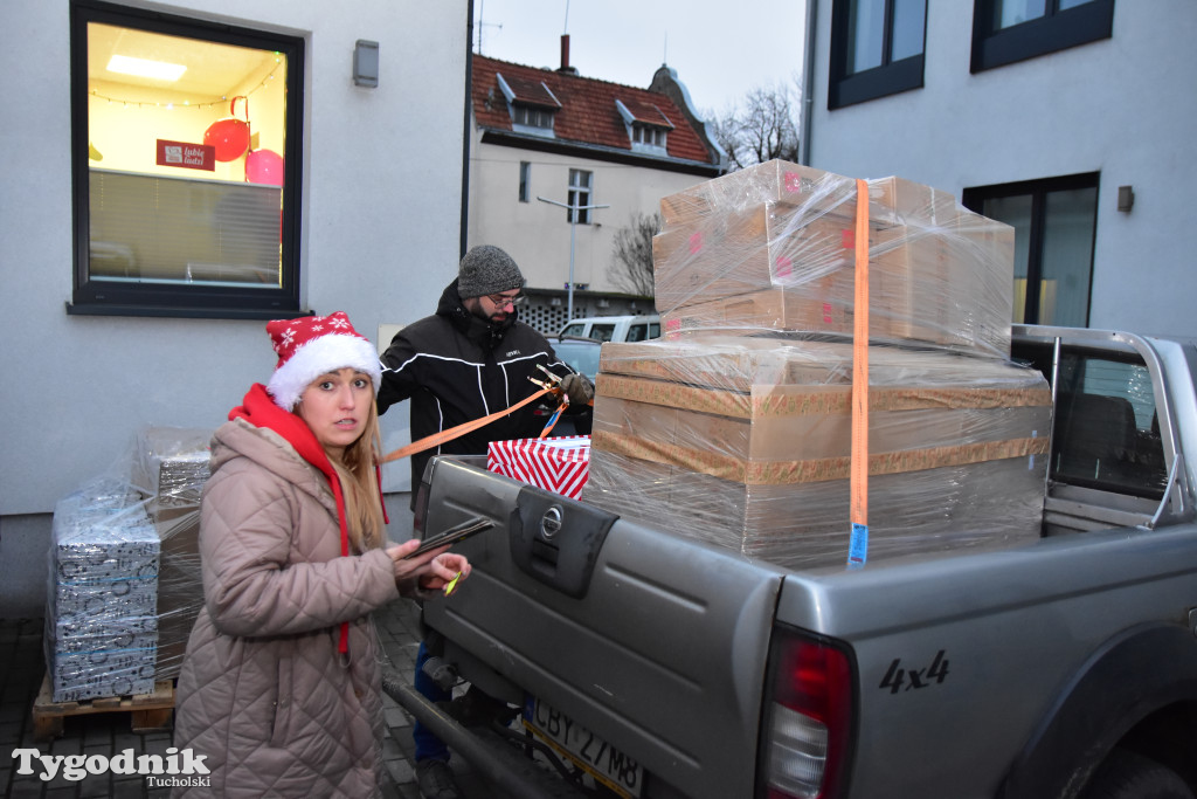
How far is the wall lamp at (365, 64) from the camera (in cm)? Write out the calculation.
Opposite edges: (366, 40), (365, 87)
Real size ≈ 28.0 cm
Apparent size = √((366 − 365)² + (87 − 40)²) = 47 px
Focal length ≈ 910 px
Distance from the camera = focal length × real size ÷ apparent size = 910 × 28.0 ÷ 47 = 542.1 cm
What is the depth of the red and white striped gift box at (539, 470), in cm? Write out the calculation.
Opposite edges: (488, 467), (588, 467)
Real size ≈ 33.7 cm
Apparent size = 588 − 488 = 100 px
Distance from the camera = focal length × real size ÷ apparent size = 910 × 33.7 ÷ 100 = 306.7 cm
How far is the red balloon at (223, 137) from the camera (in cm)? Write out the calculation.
Opposite edges: (203, 140), (250, 140)
Real size ≈ 28.6 cm
Apparent size = 250 − 203 = 47 px
Distance from the camera = focal length × real size ÷ apparent size = 910 × 28.6 ÷ 47 = 553.7 cm
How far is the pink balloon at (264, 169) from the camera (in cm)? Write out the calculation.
Opposite edges: (244, 166), (284, 166)
Real size ≈ 23.7 cm
Apparent size = 284 − 244 = 40 px
Distance from the camera = focal length × real size ÷ apparent size = 910 × 23.7 ÷ 40 = 539.2 cm
